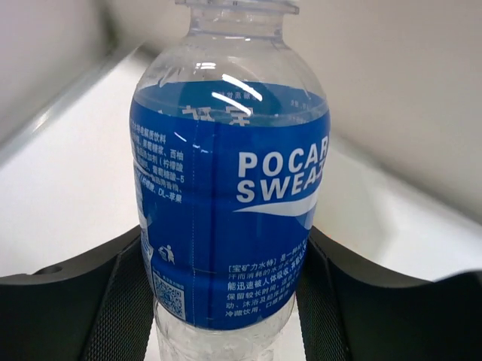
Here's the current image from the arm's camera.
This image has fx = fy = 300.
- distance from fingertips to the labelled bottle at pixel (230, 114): 0.083 m
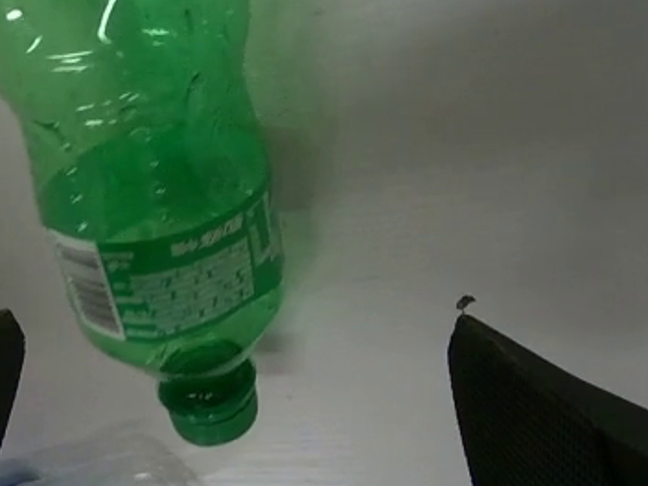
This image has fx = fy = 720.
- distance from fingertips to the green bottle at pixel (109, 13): 0.068 m
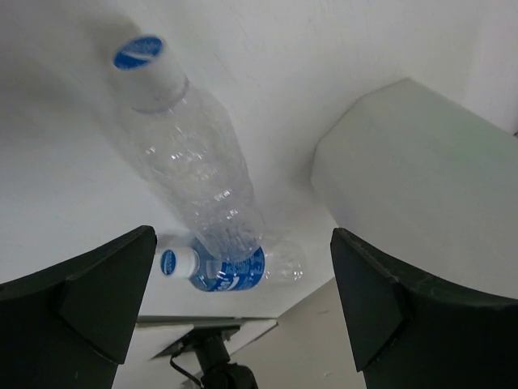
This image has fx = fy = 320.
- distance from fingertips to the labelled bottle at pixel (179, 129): 0.116 m
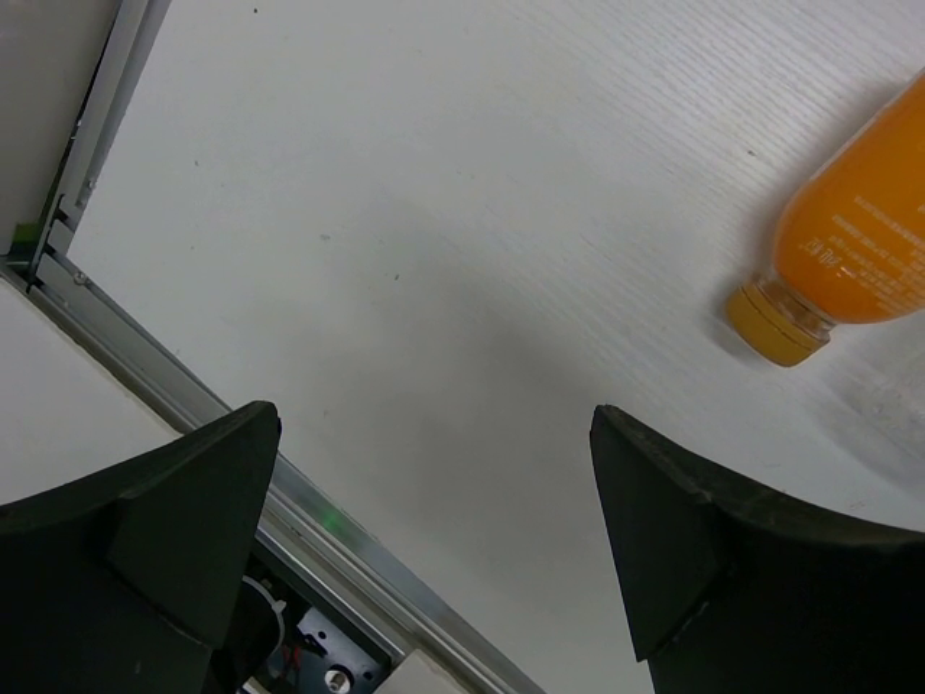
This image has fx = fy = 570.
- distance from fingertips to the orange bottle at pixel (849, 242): 0.161 m
